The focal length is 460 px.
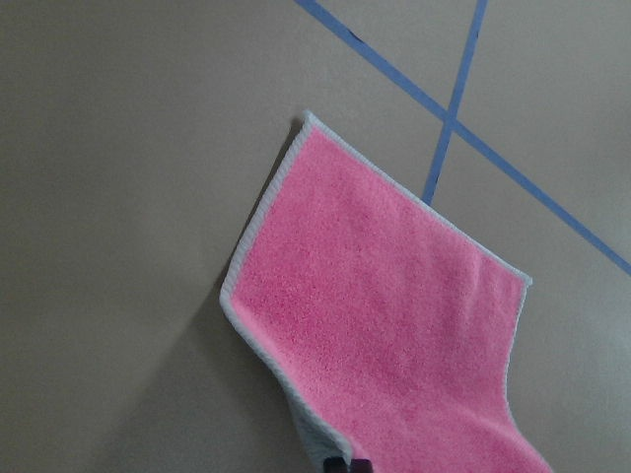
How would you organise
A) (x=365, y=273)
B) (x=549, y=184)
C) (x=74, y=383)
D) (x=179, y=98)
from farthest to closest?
1. (x=549, y=184)
2. (x=365, y=273)
3. (x=179, y=98)
4. (x=74, y=383)

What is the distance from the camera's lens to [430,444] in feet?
0.99

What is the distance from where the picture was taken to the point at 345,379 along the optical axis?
28.1cm

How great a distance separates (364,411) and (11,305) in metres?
0.20

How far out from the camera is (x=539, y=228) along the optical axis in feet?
1.30

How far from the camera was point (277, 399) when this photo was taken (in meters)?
0.26

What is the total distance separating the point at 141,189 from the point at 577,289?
0.39 metres

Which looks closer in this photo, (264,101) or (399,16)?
(264,101)

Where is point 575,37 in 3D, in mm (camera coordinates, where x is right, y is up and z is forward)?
(252, 195, 442)

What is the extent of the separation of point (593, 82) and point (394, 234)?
307 millimetres

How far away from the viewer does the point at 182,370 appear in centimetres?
23.6

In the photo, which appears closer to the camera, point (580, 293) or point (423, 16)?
point (423, 16)

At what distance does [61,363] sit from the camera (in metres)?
0.21

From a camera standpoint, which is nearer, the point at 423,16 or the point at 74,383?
the point at 74,383

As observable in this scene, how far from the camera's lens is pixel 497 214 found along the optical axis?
0.37 m

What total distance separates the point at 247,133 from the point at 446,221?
0.16 m

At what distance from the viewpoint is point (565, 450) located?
40.3cm

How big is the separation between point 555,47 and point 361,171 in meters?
0.27

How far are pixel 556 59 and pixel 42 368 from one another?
467 mm

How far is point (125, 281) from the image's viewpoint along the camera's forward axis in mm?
225

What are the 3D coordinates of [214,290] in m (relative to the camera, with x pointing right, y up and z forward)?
(-0.055, -0.028, 0.247)

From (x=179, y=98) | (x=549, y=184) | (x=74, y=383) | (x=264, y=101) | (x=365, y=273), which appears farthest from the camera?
(x=549, y=184)

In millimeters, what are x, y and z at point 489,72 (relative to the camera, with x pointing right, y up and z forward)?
(142, 136, 373)
